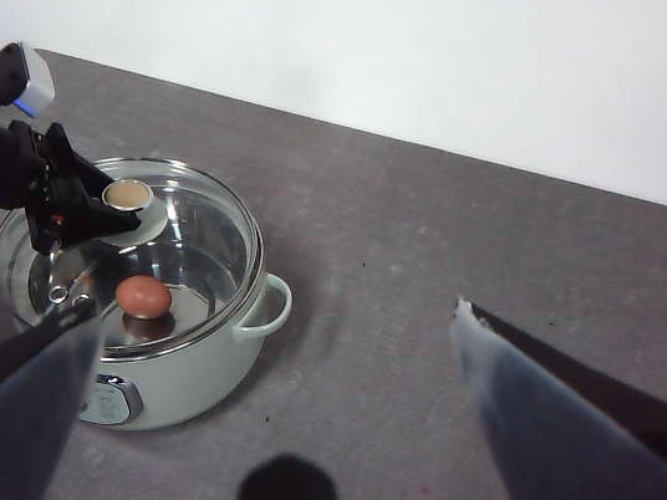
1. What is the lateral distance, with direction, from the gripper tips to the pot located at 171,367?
89 mm to the left, more or less.
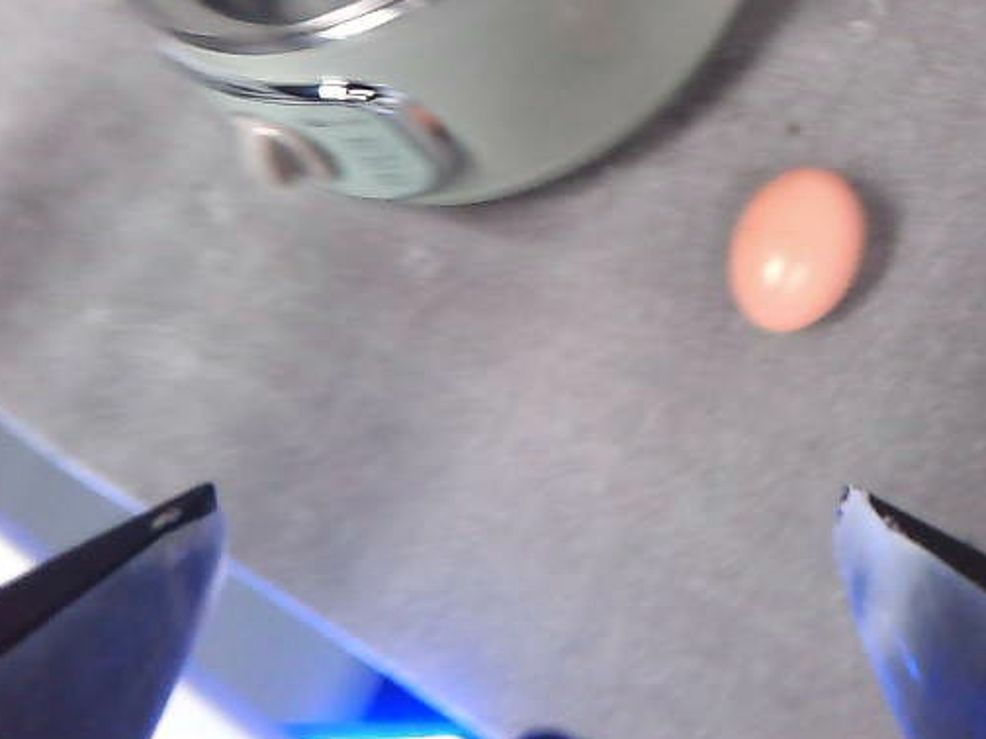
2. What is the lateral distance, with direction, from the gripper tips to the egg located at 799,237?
89 mm to the right, more or less.
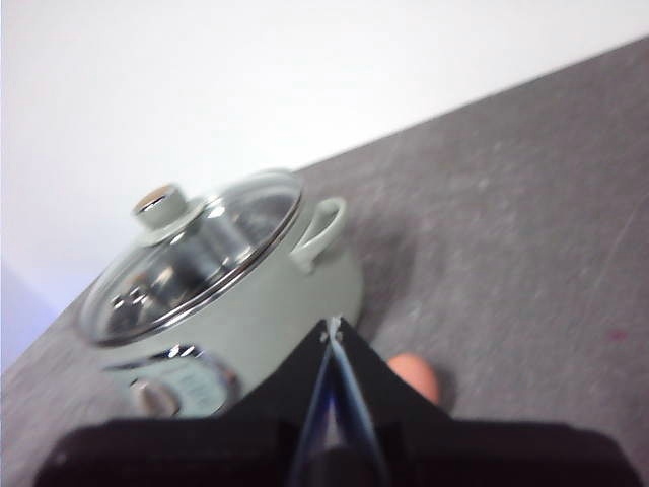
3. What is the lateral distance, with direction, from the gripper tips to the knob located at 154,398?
132 mm to the left, more or less.
